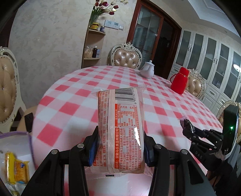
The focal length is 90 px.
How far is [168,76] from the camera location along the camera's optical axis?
2237 millimetres

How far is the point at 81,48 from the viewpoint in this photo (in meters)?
0.80

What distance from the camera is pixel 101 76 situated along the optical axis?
22.54 inches

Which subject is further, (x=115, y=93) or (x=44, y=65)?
(x=44, y=65)

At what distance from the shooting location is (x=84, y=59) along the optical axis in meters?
0.93

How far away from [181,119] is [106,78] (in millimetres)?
468

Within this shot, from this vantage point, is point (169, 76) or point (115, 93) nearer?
point (115, 93)

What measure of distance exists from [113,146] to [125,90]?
0.228ft

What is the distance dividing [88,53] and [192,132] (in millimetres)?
1164

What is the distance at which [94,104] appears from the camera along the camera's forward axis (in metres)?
0.31

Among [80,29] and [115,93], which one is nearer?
[115,93]

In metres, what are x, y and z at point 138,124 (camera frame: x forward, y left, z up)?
(0.094, -0.020, -0.021)

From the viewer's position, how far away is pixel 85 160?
0.06 meters

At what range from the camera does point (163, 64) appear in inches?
90.68

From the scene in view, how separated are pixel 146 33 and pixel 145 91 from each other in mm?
1673

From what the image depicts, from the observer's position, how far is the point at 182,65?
5.913 feet

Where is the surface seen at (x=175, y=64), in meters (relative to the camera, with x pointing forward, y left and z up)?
(1.953, -1.492, 1.042)
